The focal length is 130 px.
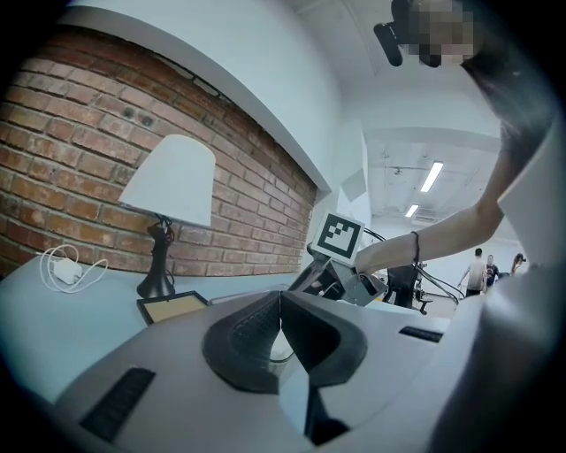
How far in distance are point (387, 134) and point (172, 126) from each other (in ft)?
5.26

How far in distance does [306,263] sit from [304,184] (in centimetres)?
58.8

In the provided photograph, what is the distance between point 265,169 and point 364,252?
58.4 cm

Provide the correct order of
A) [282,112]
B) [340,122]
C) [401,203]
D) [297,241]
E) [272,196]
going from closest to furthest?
[282,112] → [272,196] → [297,241] → [340,122] → [401,203]

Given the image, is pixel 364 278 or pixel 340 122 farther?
pixel 340 122

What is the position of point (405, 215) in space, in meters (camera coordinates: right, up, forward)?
(4.547, 0.422, 3.835)

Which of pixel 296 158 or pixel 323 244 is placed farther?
pixel 296 158

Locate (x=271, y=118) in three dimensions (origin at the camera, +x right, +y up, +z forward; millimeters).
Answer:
(-41, 442, 453)

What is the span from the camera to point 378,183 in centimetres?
306.4

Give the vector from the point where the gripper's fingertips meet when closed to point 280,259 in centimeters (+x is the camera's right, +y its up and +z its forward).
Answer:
(-1.0, -14.9, 69.9)

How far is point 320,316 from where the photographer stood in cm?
6.7

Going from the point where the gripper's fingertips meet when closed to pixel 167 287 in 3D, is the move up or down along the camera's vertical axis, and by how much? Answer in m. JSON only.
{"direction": "down", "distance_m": 0.100}

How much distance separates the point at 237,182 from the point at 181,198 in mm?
336

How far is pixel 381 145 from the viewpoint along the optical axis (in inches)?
75.92

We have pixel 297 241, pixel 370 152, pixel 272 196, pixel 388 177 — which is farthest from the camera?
pixel 388 177

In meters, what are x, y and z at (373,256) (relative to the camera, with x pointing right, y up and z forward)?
(0.144, -0.046, 0.182)

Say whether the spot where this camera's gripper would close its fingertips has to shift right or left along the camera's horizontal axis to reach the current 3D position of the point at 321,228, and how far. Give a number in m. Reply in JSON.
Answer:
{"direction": "right", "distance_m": 0.049}

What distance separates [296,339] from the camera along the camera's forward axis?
0.08m

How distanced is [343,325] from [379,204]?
17.545ft

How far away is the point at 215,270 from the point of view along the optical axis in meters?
0.48

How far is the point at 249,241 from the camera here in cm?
60.7

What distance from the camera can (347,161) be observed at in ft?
3.10

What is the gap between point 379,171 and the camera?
2606 millimetres

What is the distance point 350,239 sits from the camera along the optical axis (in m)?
0.17

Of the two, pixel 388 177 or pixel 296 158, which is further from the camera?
pixel 388 177

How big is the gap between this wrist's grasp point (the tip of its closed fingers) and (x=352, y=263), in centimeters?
10.5

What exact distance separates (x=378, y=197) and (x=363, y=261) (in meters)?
4.75
